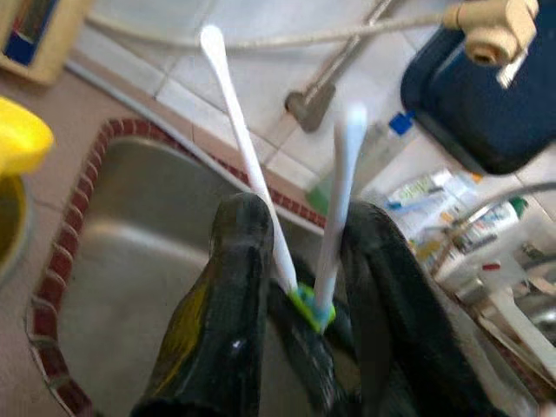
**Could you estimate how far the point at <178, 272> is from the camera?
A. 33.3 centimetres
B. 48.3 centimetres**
B

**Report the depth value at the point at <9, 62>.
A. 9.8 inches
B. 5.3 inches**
A

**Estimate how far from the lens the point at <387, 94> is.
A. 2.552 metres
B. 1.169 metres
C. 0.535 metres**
C

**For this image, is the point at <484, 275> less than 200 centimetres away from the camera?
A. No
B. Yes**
B

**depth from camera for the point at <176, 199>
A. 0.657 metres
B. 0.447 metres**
B

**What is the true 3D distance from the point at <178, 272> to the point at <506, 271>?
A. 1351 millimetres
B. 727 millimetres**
B

